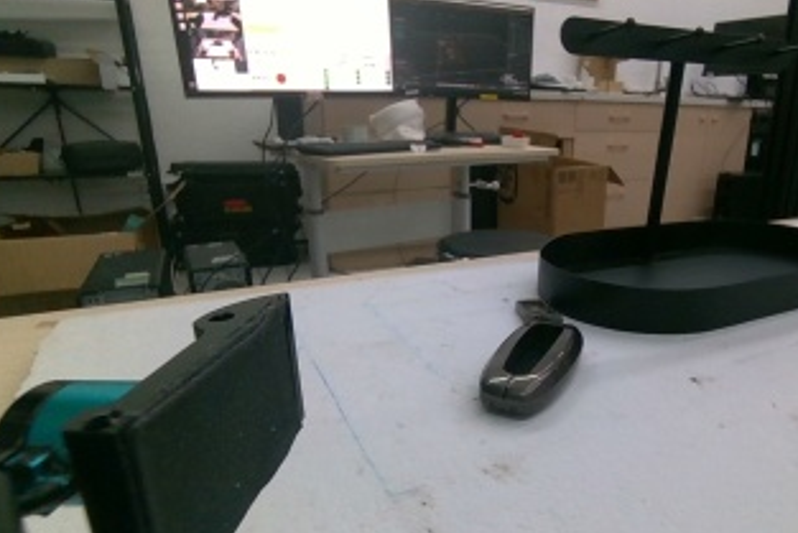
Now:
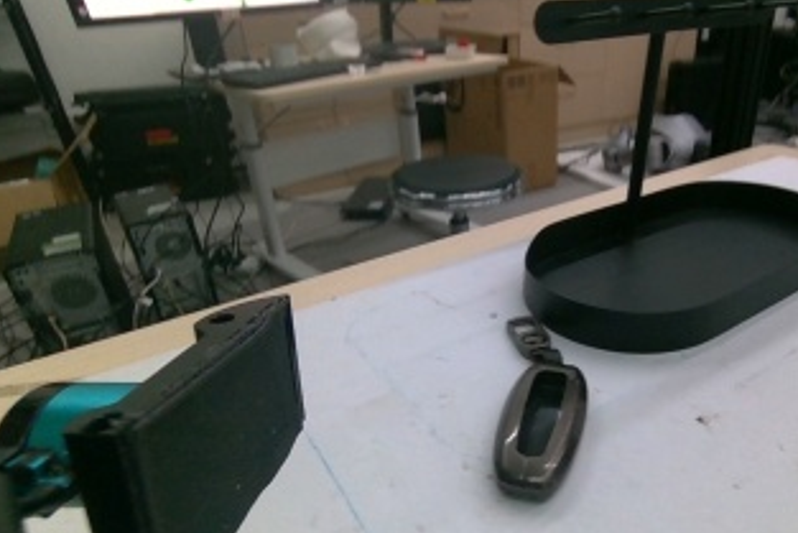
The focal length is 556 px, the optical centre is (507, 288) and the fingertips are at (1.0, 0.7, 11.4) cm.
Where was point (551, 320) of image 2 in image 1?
[560, 304]
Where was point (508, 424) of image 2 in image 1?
[499, 355]
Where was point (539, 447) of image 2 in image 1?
[526, 369]
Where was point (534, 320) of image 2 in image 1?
[543, 302]
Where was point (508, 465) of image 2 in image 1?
[493, 381]
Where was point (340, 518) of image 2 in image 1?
[326, 412]
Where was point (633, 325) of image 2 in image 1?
[638, 305]
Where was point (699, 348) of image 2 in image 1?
[703, 334]
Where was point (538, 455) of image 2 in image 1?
[524, 373]
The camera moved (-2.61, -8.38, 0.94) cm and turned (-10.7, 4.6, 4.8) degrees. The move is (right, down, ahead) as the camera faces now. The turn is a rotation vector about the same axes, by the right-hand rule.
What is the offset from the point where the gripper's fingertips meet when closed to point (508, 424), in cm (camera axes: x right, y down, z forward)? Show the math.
Same point in image 1: (499, 355)
Lens distortion: small
Corrected for the turn = (499, 355) rotated by (10.7, -4.6, -4.8) degrees = (456, 253)
Shift in y = 253 - 424 = -171 px
Pixels from centre = 253 - 288 = -35 px
Depth = (focal length * move down - pixels from centre * move ahead) / shift = (556 * (-8.38) - (-35) * 0.94) / (-171) = (-4659.28 - (-32.9)) / (-171) = -4626.38 / (-171) = 27.1 cm
Right of the camera = (x - centre x) * depth / focal length = (508 - 507) * 27.1 / 556 = 0.0 cm
Down from the camera = (y - centre y) * depth / focal length = (424 - 288) * 27.1 / 556 = 6.6 cm
From the fingertips = (right, down, depth) - fingertips = (0.0, 6.6, 27.1) - (1.0, 0.7, 11.4) = (-1.0, 5.9, 15.7) cm
Between the fingers? no
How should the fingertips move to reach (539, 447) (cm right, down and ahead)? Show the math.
Same point in image 1: (526, 369)
Lens distortion: small
Corrected for the turn = (526, 369) rotated by (10.7, -4.6, -4.8) degrees = (484, 265)
Shift in y = 265 - 447 = -182 px
Pixels from centre = 265 - 288 = -23 px
Depth = (focal length * move down - pixels from centre * move ahead) / shift = (556 * (-8.38) - (-23) * 0.94) / (-182) = (-4659.28 - (-21.62)) / (-182) = -4637.66 / (-182) = 25.5 cm
Right of the camera = (x - centre x) * depth / focal length = (539 - 507) * 25.5 / 556 = 1.5 cm
Down from the camera = (y - centre y) * depth / focal length = (447 - 288) * 25.5 / 556 = 7.3 cm
From the fingertips = (right, down, depth) - fingertips = (1.5, 7.3, 25.5) - (1.0, 0.7, 11.4) = (0.5, 6.6, 14.1) cm
Between the fingers? no
